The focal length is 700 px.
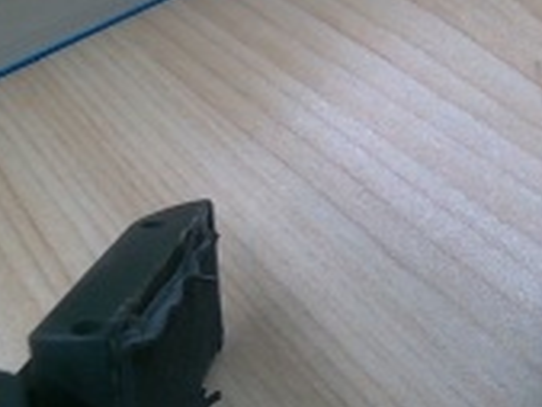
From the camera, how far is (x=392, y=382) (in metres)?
0.101

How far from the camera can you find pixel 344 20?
0.138 m

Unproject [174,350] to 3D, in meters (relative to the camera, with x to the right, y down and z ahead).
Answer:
(-0.010, 0.015, 0.075)

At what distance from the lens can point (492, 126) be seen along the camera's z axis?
12.1cm

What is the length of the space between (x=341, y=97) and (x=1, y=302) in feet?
0.217

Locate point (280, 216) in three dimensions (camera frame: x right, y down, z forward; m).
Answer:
(0.002, 0.002, 0.118)

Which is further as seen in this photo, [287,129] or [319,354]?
[287,129]

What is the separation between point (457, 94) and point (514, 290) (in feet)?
0.130

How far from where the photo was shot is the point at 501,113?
0.401 ft

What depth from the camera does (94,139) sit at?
131 millimetres

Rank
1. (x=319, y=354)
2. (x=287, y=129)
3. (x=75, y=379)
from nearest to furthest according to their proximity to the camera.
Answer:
(x=75, y=379)
(x=319, y=354)
(x=287, y=129)

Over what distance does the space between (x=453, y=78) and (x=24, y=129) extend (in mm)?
79

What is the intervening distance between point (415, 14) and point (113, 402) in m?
0.100

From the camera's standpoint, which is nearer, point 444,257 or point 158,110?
point 444,257

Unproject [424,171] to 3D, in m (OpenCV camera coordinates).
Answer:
(0.027, -0.006, 0.118)

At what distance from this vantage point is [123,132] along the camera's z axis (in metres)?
0.130

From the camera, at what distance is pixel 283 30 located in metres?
0.138

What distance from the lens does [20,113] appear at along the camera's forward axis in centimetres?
13.6

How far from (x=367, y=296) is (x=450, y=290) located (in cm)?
1.3

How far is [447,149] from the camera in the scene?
120 mm

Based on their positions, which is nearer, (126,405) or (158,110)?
(126,405)

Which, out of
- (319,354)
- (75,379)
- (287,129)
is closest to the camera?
(75,379)
